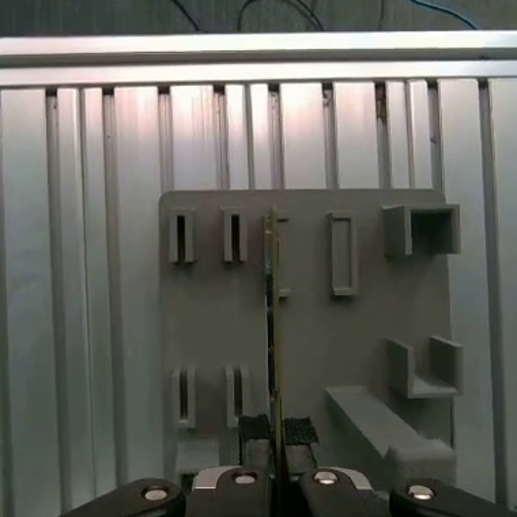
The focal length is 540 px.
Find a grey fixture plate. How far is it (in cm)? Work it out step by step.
Pixel: (365, 336)
Endpoints: (162, 331), (449, 325)
Span in pixels = sqrt((449 - 162)**2 + (331 - 325)**2) = 287 px
True span ~ 20.6 cm
Depth = focal length * true span / span in pixels = 540 * 20.6 / 287 = 38.8 cm
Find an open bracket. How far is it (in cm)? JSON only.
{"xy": [426, 370], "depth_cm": 38.1}
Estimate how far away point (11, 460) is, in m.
0.376
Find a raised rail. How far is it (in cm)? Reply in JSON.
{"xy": [242, 49], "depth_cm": 38.8}
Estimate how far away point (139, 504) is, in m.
0.100
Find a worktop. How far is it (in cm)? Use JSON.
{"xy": [11, 310], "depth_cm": 37.5}
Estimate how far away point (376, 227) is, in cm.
38.7
